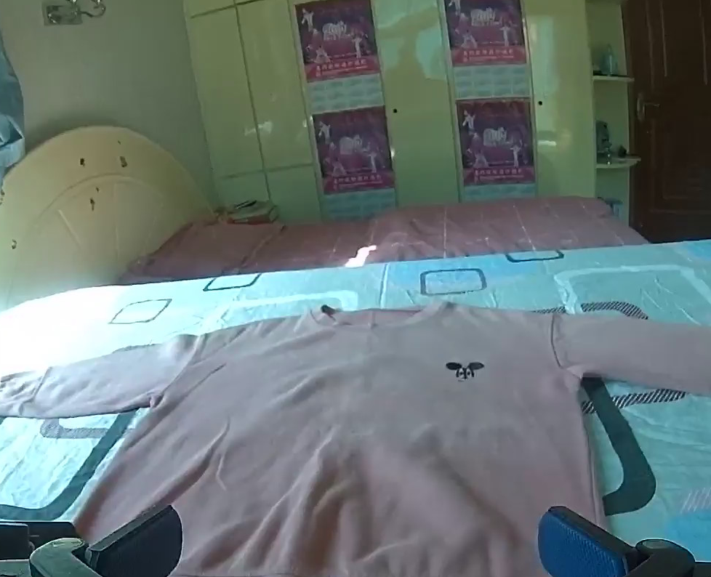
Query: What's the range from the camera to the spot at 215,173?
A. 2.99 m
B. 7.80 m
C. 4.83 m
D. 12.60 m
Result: A
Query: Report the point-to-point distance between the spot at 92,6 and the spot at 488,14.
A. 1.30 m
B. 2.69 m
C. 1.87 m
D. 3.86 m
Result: C
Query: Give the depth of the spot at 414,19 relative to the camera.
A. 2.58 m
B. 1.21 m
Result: A
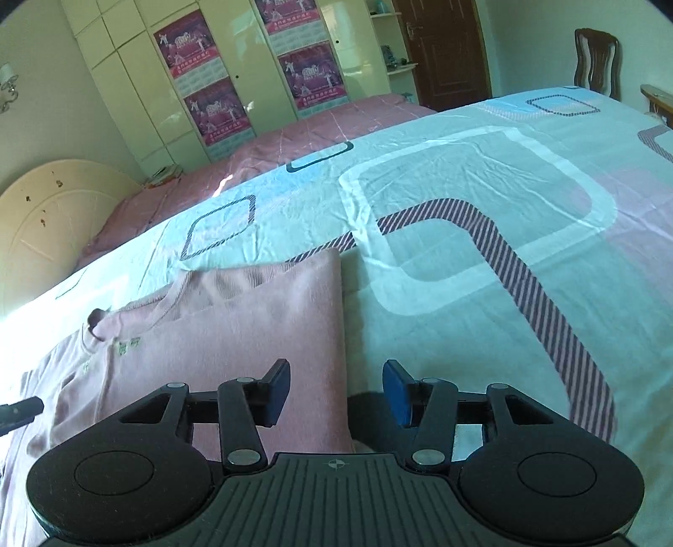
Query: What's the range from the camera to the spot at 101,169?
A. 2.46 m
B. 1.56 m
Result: B
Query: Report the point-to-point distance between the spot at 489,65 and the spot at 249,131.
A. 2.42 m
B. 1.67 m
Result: A
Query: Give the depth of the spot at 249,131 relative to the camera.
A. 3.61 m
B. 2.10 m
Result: B
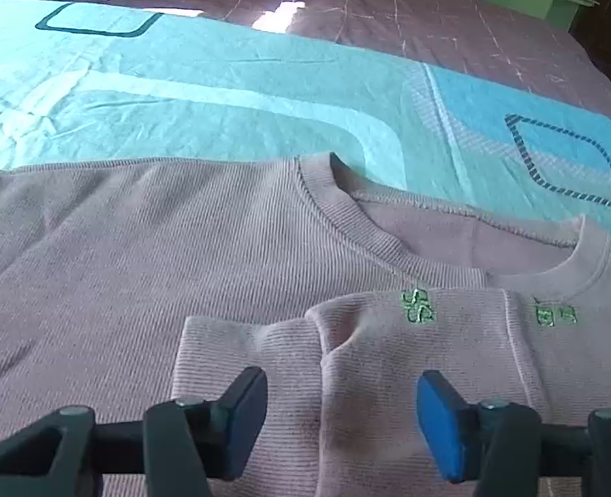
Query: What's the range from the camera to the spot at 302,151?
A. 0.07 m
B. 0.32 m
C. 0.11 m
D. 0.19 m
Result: B
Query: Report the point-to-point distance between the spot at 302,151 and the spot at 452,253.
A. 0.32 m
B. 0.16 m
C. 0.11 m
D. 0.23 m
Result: C
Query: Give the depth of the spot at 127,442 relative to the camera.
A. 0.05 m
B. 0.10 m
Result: B
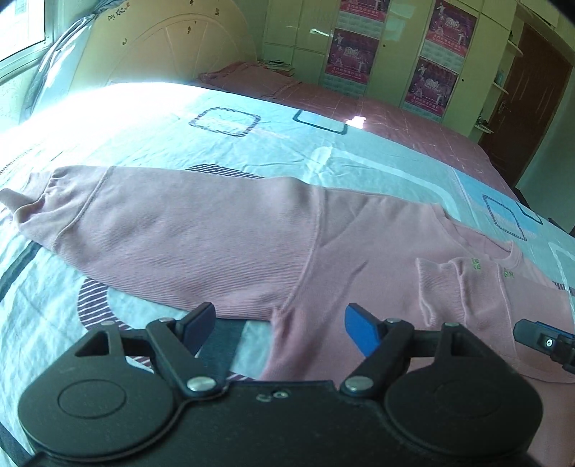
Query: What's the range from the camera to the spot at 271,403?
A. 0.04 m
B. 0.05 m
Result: B
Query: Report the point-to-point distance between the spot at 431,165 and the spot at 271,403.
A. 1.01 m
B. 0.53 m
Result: B
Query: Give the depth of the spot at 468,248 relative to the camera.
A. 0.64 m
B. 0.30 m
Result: B
